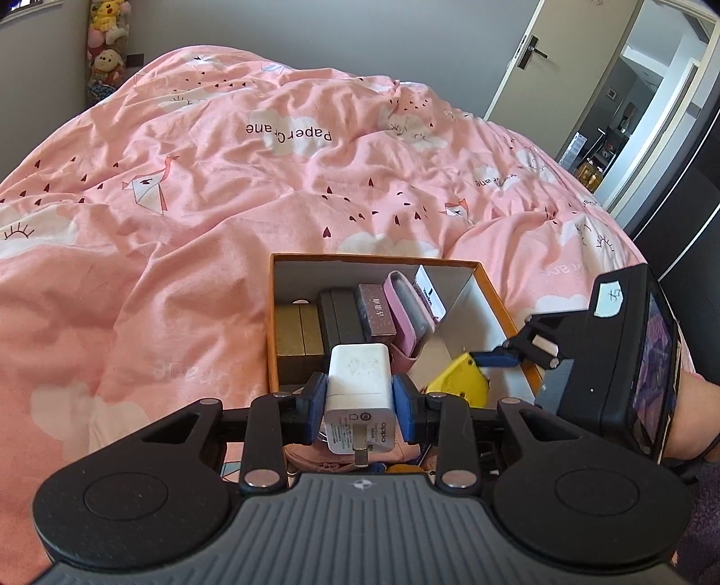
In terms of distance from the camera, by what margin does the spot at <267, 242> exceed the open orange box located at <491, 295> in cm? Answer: ~5.7 centimetres
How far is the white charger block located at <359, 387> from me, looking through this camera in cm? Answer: ~13.3 centimetres
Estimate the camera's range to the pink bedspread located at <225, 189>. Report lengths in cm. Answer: ~41.4 centimetres
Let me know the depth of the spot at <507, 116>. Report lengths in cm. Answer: ~182.6 centimetres
